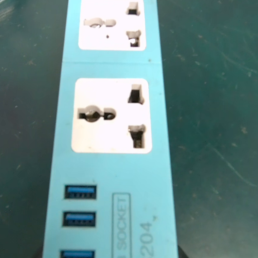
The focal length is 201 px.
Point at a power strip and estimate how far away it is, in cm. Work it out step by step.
Position in the image: (112, 168)
Edges: (53, 151), (169, 151)
Size in pixels = 169 - 53 = 116 px
Real size ≈ 4.8 cm
Distance = focal length · real size / size in pixels = 201 · 4.8 / 116 = 8.3 cm
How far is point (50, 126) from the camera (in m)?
0.12
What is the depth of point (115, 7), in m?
0.11
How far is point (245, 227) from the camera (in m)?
0.10
